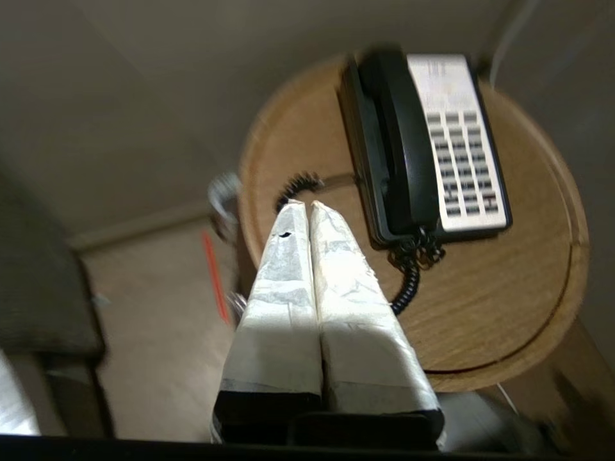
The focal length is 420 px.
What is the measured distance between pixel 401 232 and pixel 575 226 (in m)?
0.232

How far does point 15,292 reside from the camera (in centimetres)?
44.9

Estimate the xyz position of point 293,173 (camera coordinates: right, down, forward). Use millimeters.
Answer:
(-18, -67, 486)

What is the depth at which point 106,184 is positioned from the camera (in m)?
0.705

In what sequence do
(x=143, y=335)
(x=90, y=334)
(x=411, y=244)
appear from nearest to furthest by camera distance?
(x=411, y=244)
(x=90, y=334)
(x=143, y=335)

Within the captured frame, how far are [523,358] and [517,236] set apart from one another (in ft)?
0.463

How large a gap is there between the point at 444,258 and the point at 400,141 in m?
0.144

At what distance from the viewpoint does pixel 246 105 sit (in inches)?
25.94

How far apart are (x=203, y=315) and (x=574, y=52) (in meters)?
0.995

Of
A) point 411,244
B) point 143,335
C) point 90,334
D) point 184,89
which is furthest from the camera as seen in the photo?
point 143,335

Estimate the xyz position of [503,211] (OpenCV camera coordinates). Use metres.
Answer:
(0.211, -0.021, 0.471)

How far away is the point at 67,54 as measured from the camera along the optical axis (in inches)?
17.57

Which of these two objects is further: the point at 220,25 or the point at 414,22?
the point at 414,22

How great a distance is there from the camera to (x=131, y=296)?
0.965 m

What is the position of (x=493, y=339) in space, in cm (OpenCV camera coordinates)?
(19.5, 11.5, 45.3)

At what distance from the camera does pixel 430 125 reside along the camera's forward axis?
480 mm

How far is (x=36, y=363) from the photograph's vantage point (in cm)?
54.1

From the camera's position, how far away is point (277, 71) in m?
0.613

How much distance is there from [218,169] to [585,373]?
40.50 inches

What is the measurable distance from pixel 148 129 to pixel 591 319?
3.727 feet

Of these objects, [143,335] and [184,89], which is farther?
[143,335]

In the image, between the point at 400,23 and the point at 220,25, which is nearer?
the point at 220,25

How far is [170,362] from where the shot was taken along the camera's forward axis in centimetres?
93.5
